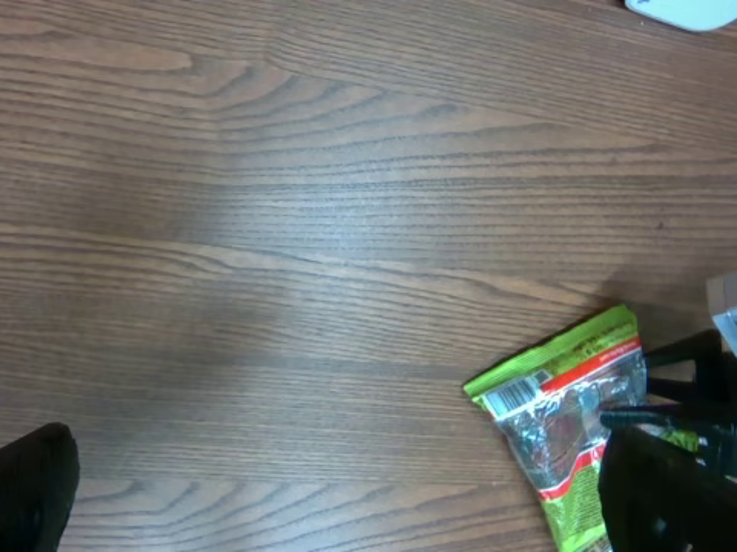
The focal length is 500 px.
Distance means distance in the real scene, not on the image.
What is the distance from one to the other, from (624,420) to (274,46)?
35.5 cm

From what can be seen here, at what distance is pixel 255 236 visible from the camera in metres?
0.335

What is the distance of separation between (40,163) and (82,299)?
0.090 metres

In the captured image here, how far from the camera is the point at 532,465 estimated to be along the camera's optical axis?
38.3cm

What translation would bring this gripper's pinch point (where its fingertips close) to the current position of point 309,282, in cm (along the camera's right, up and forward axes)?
(-3.4, 2.9, 25.2)

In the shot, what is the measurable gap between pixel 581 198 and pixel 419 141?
13.9 cm

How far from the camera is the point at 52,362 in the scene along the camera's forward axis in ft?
1.003

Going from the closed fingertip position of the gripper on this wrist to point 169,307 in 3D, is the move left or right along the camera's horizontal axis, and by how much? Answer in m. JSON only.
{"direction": "left", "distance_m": 0.125}

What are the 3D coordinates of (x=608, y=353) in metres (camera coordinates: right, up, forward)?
(0.177, -0.058, 0.382)

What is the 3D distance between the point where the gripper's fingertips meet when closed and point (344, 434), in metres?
0.278

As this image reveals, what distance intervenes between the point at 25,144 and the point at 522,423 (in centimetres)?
38.6

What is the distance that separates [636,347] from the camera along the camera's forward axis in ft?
1.281

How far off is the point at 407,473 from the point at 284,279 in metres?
0.173

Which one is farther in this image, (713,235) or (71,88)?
(713,235)

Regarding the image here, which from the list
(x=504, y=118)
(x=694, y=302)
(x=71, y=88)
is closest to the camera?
(x=71, y=88)

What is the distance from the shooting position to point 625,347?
1.269 ft

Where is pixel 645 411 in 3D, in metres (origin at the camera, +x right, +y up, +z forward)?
(0.188, -0.093, 0.351)

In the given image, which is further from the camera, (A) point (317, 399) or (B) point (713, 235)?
(B) point (713, 235)

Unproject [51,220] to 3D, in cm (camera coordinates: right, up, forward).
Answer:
(-20.1, 3.6, 30.1)

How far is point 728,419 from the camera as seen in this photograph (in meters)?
0.314

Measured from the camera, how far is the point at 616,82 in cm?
40.3

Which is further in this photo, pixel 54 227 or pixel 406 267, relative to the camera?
pixel 406 267

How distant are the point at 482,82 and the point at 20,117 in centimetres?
31.3

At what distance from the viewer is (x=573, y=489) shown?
391mm

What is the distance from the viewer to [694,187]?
428 millimetres

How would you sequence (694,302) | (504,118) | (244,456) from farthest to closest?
(694,302) > (504,118) > (244,456)

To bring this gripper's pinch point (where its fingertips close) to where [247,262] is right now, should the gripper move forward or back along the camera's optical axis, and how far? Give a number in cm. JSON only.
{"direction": "forward", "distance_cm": 24.0}
